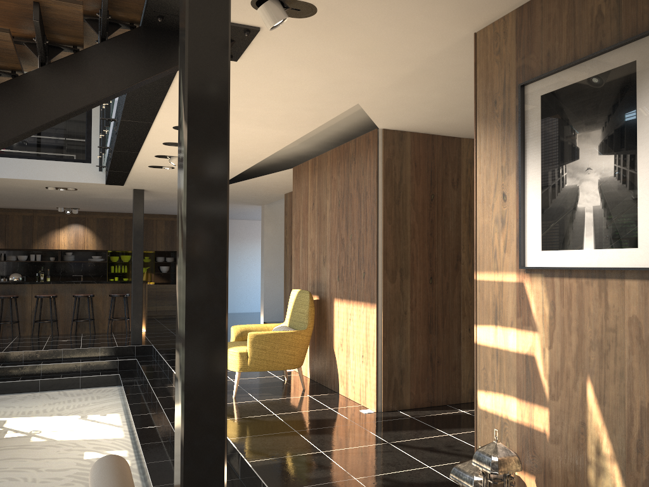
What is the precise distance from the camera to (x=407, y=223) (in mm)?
5455

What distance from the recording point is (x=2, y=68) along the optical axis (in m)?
2.81

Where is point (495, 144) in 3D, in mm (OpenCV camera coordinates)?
(907, -568, 2984)

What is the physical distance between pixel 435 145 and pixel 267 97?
197cm

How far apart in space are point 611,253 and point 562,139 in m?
0.57

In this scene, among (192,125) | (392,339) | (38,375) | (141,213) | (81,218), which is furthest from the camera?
(81,218)

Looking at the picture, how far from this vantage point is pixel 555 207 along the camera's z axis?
256 cm

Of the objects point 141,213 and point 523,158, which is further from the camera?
point 141,213

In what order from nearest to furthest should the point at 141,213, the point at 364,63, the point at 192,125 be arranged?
the point at 192,125 < the point at 364,63 < the point at 141,213

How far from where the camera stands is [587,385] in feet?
7.93

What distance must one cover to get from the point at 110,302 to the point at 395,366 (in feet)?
25.8

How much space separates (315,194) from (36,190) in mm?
6023

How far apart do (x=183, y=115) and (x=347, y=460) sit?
2.78 m

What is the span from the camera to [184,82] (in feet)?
7.20

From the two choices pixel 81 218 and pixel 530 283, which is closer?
pixel 530 283

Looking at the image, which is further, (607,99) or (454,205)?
(454,205)

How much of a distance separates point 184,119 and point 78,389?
7.69m

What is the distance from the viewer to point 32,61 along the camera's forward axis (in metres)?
3.22

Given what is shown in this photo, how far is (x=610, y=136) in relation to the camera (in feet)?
7.54

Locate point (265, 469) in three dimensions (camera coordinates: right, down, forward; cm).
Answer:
(-40, 148, 381)

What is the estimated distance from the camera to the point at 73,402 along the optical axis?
25.8ft

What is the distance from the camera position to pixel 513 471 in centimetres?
248

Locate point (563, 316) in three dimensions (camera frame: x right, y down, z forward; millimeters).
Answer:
(1079, 293, 2542)
